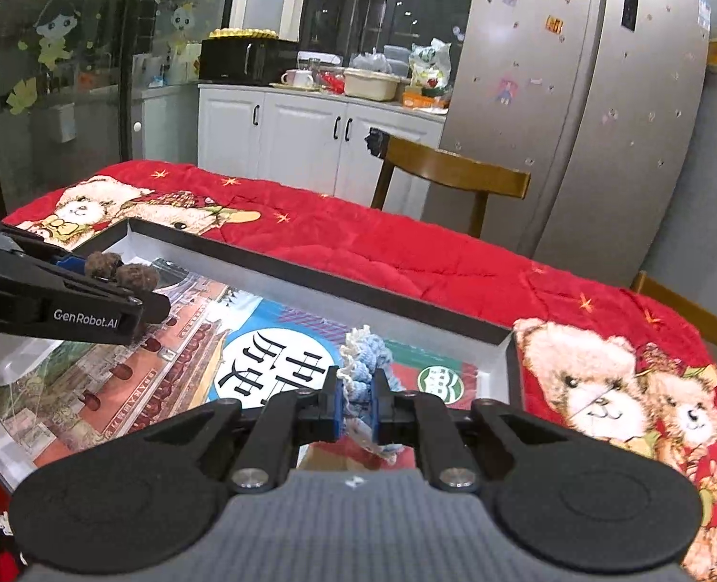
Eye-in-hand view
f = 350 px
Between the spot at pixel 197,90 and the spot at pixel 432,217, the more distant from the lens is the spot at pixel 197,90.
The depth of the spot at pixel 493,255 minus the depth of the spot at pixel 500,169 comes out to -43.0 cm.
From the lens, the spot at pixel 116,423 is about 14.9 cm away.
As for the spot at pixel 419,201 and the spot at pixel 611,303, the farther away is the spot at pixel 419,201.
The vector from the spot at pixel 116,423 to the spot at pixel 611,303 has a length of 46.9 cm.
